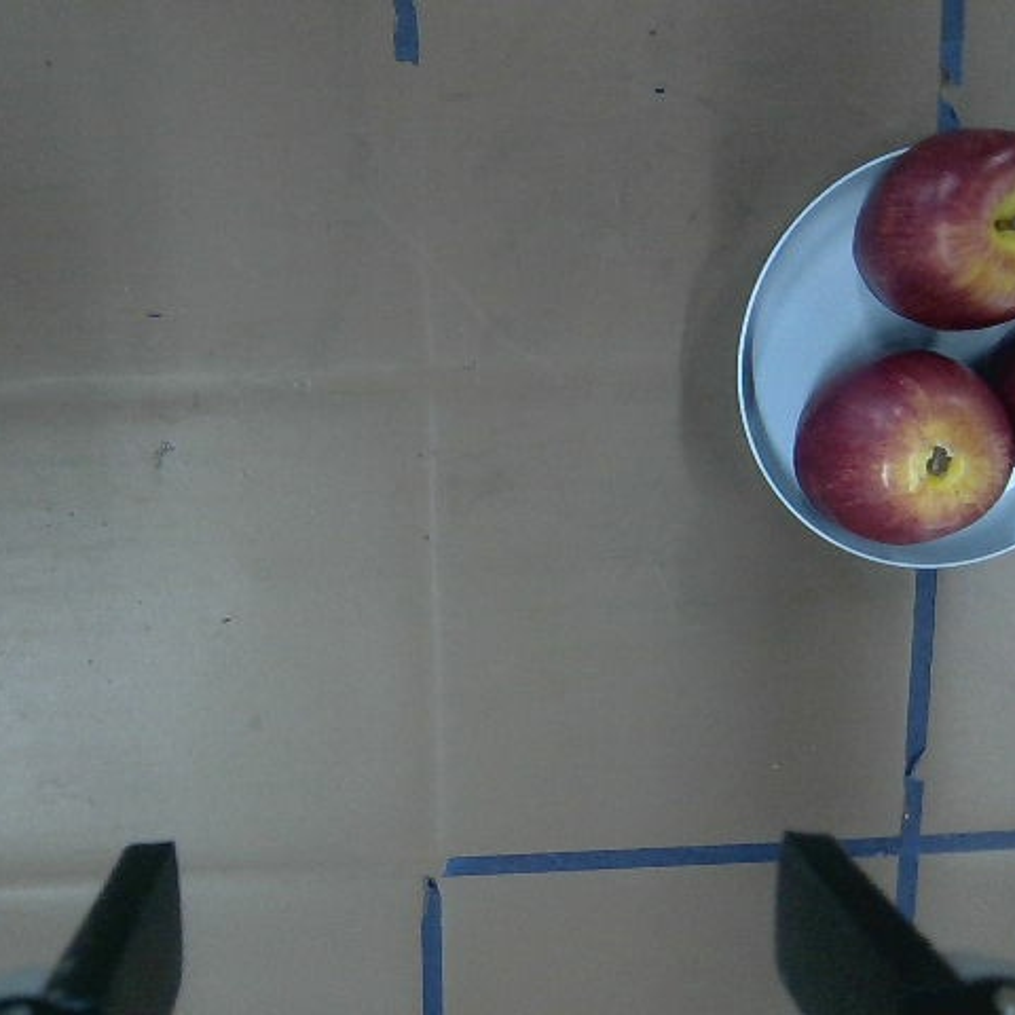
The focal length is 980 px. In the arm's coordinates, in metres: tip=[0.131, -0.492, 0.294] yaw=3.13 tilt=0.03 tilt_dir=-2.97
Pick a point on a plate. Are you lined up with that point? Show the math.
Plate: pixel (815, 322)
Going straight down, the gripper lands at: (413, 573)
Error right in the picture ≈ 0.181 m
Error up in the picture ≈ 0.109 m
Picture right, in the arm's axes = (cos(yaw), sin(yaw)) = (cos(3.13), sin(3.13)) = (-1.000, 0.012)
Picture up, in the arm's axes = (-sin(yaw), cos(yaw)) = (-0.012, -1.000)
Move = error right · picture right + error up · picture up = 0.181 · (-1.000, 0.012) + 0.109 · (-0.012, -1.000) = (-0.182, -0.107) m
Goal = tip + move = (0.131, -0.492) + (-0.182, -0.107) = (-0.051, -0.599) m
Distance to move = √((-0.182)² + (-0.107)²) = 0.211 m
Lined up (within 0.02 m)? 0.211 ≥ 0.02, so no
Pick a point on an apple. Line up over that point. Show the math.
Apple: pixel (967, 220)
Going straight down, the gripper lands at: (413, 573)
Error right in the picture ≈ 0.208 m
Error up in the picture ≈ 0.139 m
Picture right, in the arm's axes = (cos(yaw), sin(yaw)) = (cos(3.13), sin(3.13)) = (-1.000, 0.012)
Picture up, in the arm's axes = (-sin(yaw), cos(yaw)) = (-0.012, -1.000)
Move = error right · picture right + error up · picture up = 0.208 · (-1.000, 0.012) + 0.139 · (-0.012, -1.000) = (-0.210, -0.137) m
Goal = tip + move = (0.131, -0.492) + (-0.210, -0.137) = (-0.079, -0.629) m
Distance to move = √((-0.210)² + (-0.137)²) = 0.251 m
Lined up before moving (within 0.02 m)? 0.251 ≥ 0.02, so no
